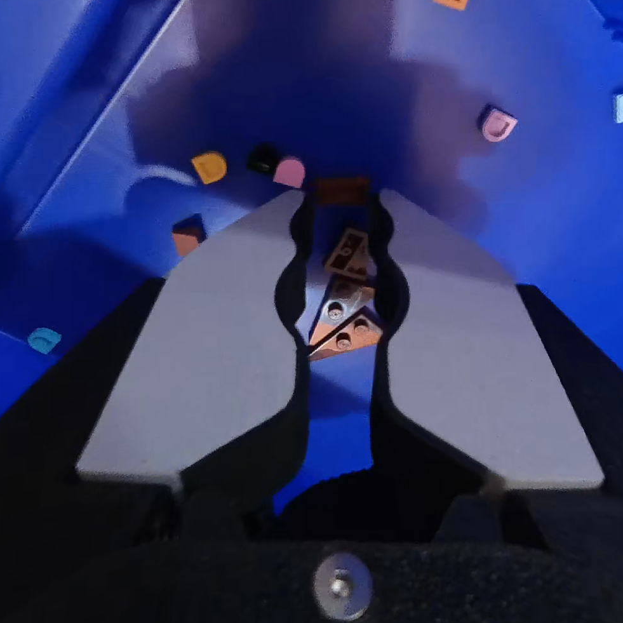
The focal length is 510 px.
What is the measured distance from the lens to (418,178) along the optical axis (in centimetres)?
14.0

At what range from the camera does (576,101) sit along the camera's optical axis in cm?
12.6

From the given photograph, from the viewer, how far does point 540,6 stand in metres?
0.11

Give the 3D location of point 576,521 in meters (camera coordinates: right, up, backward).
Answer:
(0.031, -0.023, -0.063)

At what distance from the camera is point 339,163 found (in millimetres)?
137

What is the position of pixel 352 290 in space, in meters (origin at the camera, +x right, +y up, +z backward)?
(0.014, 0.009, -0.161)

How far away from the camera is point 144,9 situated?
10.4 centimetres

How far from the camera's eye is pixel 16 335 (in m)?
0.17

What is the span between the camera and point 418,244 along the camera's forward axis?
0.340 feet

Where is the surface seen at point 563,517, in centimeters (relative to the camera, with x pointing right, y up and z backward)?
(3.0, -2.3, -6.3)

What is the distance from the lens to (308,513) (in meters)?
0.21

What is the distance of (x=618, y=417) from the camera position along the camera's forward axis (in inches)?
2.84
